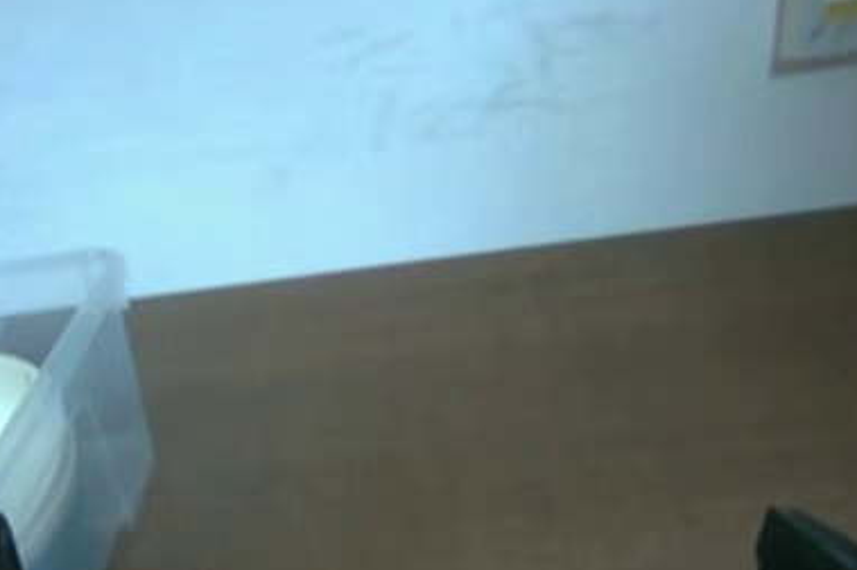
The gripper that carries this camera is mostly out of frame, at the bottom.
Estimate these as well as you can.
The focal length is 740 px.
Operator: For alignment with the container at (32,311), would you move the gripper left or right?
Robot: Left
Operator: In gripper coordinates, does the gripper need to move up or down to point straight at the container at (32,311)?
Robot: Down
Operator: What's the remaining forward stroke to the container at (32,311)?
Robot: 12.8in
